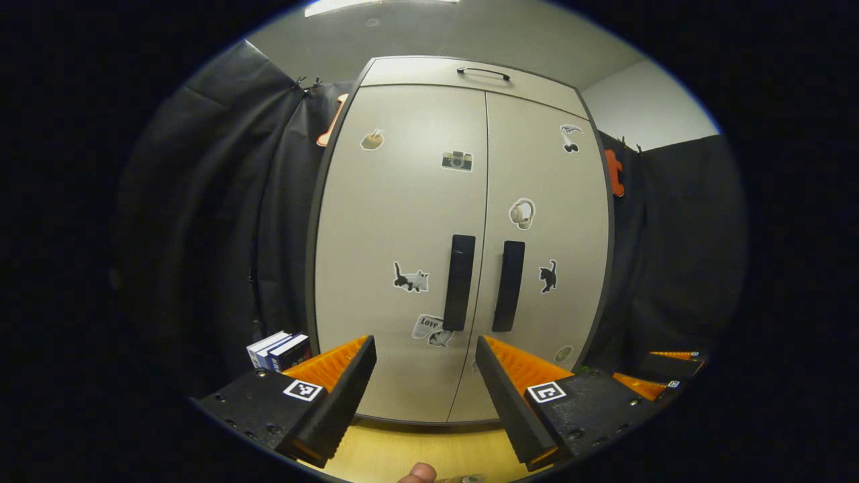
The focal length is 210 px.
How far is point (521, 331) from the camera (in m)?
0.30
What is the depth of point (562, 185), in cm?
29.7
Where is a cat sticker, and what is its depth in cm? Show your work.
Pixel: (413, 282)
Edges: (395, 274), (427, 285)
Size in the image = √((427 - 395)² + (285 - 274)²) = 34 px
Real size ≈ 4.7 cm
Depth = focal length × real size / size in the image = 210 × 4.7 / 34 = 29.0 cm
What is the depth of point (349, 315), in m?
0.29
